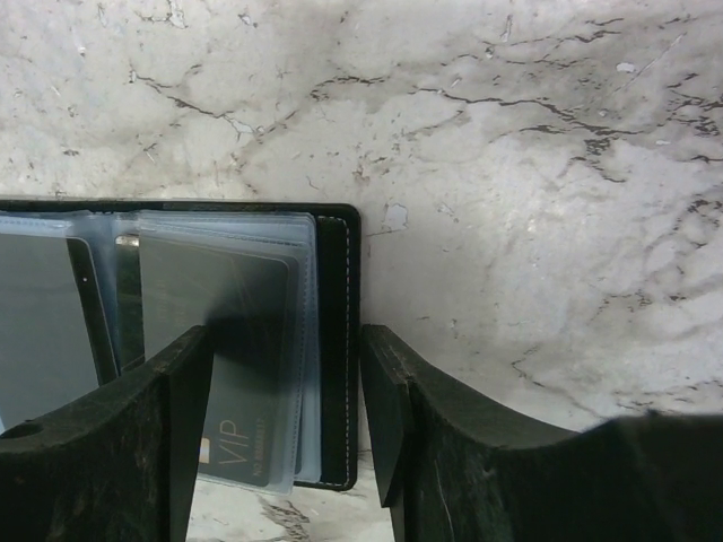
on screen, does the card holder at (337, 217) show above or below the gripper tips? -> Above
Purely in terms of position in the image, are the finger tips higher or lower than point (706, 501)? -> Higher
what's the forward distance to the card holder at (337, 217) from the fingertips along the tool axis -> 1.9 cm
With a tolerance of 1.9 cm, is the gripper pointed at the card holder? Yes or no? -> No
